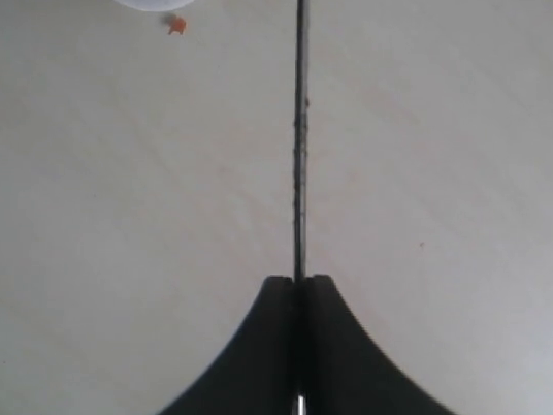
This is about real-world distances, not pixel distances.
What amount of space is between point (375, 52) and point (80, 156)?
0.138 metres

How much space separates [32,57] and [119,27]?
0.041 metres

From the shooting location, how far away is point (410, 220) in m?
0.232

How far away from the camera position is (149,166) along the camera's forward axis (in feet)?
0.762

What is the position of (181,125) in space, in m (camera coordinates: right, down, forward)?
(-0.042, -0.036, 0.225)

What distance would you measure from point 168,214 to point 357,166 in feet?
0.295

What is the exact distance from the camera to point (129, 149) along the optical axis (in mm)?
230

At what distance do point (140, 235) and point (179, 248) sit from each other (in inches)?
0.74

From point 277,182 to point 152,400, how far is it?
0.135 meters

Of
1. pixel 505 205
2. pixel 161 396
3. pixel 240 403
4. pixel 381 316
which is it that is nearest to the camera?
pixel 240 403

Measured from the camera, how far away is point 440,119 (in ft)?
0.708

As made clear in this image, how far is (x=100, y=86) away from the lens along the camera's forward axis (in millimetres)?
222

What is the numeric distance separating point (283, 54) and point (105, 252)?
0.412 ft

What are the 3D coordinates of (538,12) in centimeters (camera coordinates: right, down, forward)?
(10.5, -7.8, 19.8)

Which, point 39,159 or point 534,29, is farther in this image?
point 39,159

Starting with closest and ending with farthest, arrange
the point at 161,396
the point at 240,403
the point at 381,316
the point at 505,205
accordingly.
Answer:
1. the point at 240,403
2. the point at 505,205
3. the point at 381,316
4. the point at 161,396

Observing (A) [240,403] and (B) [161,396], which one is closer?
(A) [240,403]

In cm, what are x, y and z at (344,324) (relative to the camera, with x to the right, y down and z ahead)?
(1.2, 2.1, 9.3)

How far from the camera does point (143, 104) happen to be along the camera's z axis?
223 millimetres

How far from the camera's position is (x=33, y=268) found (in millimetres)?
254

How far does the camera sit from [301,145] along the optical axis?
0.224 metres

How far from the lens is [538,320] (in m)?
0.244

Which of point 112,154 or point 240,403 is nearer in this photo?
point 240,403
